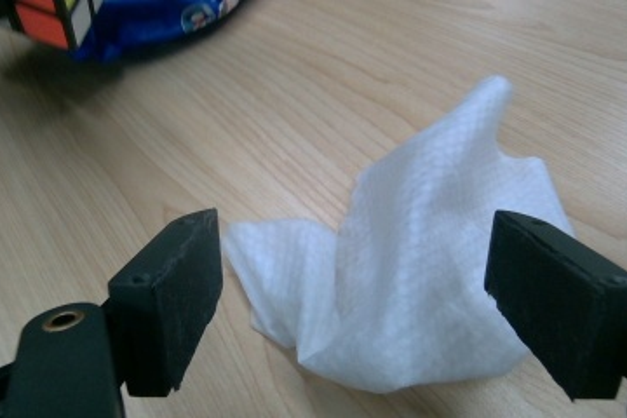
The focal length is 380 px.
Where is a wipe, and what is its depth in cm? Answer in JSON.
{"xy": [368, 296], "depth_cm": 12.5}
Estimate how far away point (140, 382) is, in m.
0.07
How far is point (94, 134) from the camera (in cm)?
20.5
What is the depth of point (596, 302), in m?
0.06
